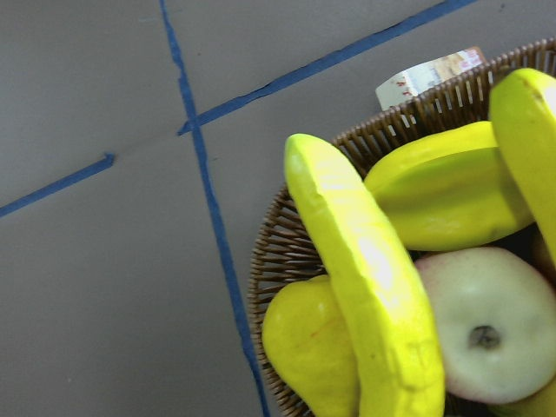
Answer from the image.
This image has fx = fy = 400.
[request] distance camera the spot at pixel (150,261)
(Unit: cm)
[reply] 34.7cm
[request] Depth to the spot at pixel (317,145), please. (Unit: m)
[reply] 0.209m
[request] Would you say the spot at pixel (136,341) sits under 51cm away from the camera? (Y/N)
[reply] Y
